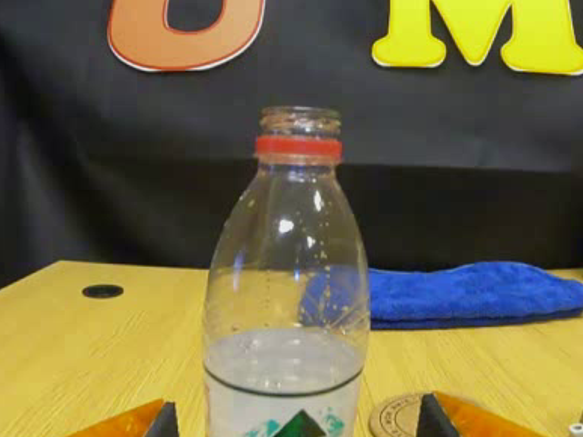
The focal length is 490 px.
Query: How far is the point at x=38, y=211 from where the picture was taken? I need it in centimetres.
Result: About 74.0 cm from the camera.
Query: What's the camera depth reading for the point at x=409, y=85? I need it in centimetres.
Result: Its depth is about 64.6 cm.
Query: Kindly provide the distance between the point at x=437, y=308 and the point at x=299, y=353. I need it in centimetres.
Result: About 36.1 cm.
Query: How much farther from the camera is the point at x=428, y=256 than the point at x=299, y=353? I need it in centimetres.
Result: Roughly 54.2 cm.
